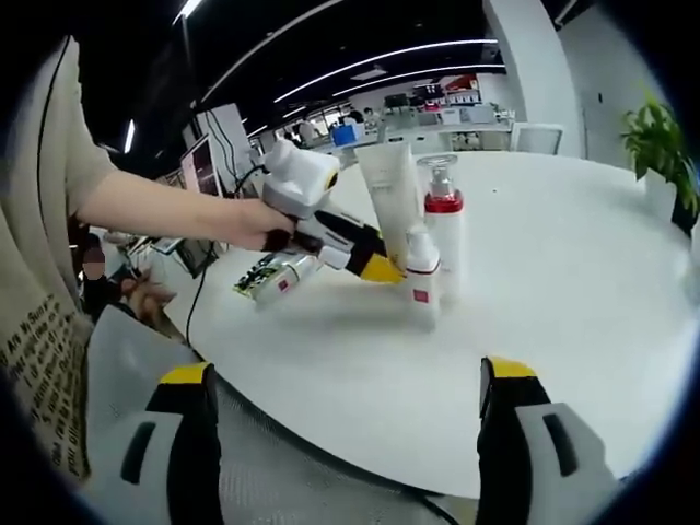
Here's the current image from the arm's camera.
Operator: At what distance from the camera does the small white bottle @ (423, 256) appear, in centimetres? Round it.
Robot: It's about 19cm away.
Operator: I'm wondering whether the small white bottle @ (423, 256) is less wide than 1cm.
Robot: No.
